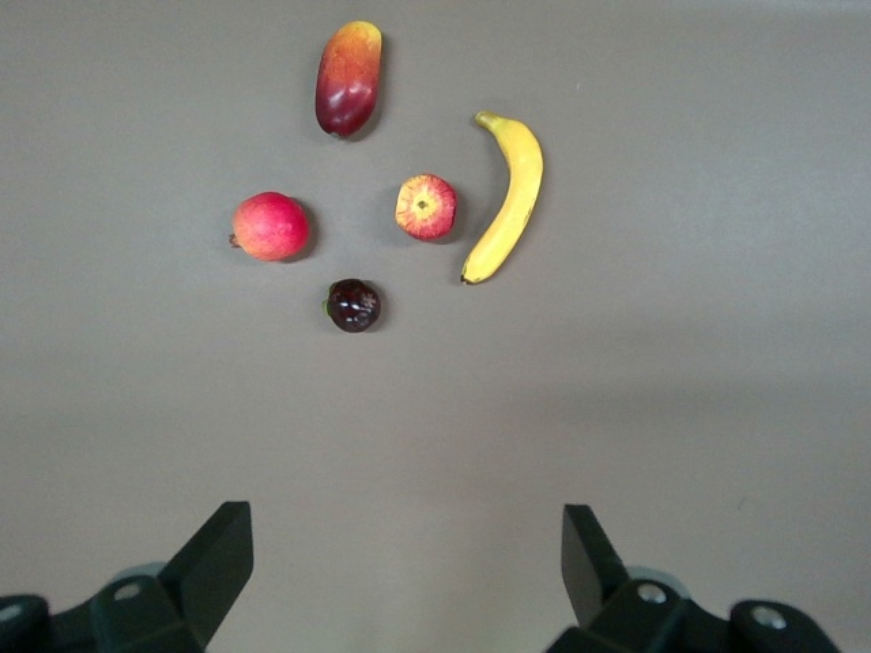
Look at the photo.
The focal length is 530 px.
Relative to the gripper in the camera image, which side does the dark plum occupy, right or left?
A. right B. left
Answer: B
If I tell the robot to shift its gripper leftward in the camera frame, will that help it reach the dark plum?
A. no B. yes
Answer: B
